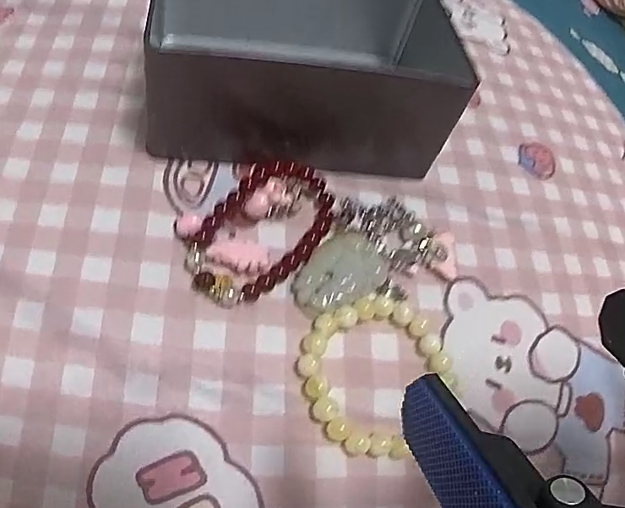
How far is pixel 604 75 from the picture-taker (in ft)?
3.190

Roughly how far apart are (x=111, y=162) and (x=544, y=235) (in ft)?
0.765

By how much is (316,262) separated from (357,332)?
0.035 metres

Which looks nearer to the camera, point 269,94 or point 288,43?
point 269,94

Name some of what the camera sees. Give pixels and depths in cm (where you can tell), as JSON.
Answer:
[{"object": "pink checked cloth", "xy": [44, 278], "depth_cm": 19.5}, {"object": "yellow bead bracelet", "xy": [365, 375]}, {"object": "pale green pendant", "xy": [339, 271], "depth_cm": 22.5}, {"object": "silver chain", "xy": [394, 227]}, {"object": "dark red bead bracelet", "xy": [268, 232]}]

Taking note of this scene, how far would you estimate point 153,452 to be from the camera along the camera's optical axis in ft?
0.571

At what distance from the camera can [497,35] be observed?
0.373m

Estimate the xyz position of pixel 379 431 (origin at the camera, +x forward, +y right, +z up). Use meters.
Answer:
(0.200, 0.029, -0.070)

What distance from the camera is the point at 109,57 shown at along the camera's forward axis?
265mm

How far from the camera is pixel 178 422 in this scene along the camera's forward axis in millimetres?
182

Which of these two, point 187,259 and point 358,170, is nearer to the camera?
point 187,259

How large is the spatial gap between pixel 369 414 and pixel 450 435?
0.357 ft

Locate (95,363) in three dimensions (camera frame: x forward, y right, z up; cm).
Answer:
(18.4, -8.1, -4.3)

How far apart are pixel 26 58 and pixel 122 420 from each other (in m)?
0.213

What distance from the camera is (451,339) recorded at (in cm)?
22.9

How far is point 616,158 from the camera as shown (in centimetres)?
33.4

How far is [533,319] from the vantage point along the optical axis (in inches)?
9.67

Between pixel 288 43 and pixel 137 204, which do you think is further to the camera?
pixel 288 43
